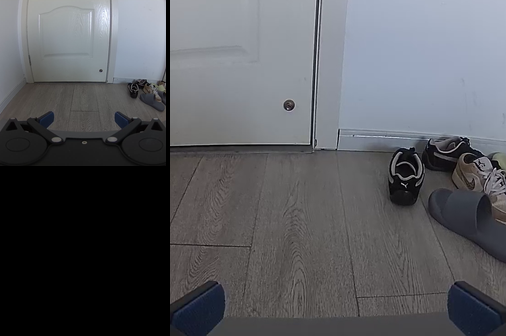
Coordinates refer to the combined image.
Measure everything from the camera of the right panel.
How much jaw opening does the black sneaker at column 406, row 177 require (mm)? 61 mm
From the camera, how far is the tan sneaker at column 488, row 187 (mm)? 533 mm
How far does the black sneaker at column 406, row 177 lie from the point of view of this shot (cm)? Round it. 58 cm
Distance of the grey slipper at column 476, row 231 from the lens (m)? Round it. 0.49 m
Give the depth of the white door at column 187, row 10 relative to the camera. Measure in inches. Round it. 20 in
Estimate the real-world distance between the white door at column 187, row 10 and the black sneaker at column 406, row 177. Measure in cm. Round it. 50 cm
